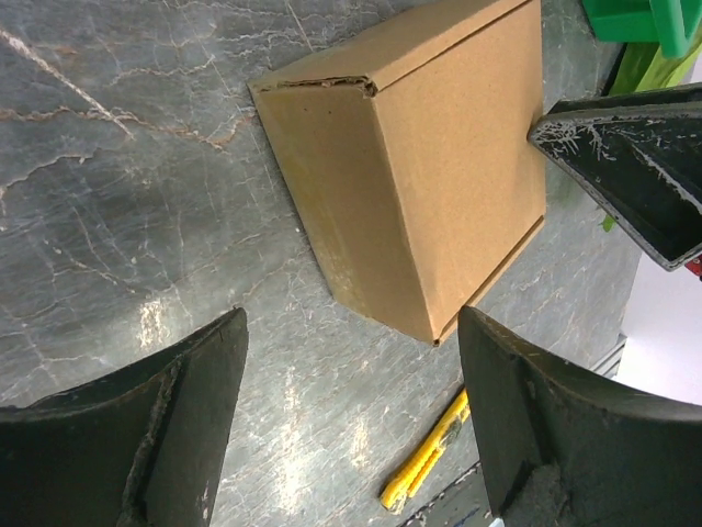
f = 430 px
Want to know: the box @ column 396, row 126 or the green crate @ column 669, row 22, nearer the gripper tips? Tell me briefly.
Answer:
The box is the nearer one.
